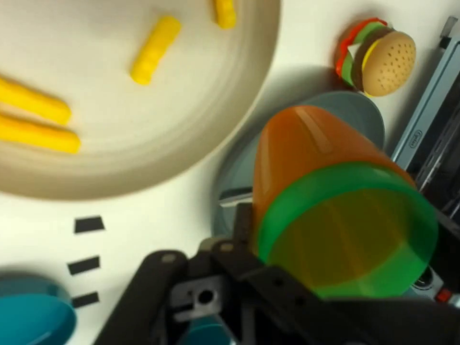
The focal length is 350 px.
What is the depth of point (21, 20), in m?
0.207
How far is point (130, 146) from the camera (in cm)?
28.6
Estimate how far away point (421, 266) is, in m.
0.150
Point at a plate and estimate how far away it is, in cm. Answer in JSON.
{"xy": [60, 46], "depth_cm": 22.5}
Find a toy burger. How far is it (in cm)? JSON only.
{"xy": [375, 49], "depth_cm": 33.3}
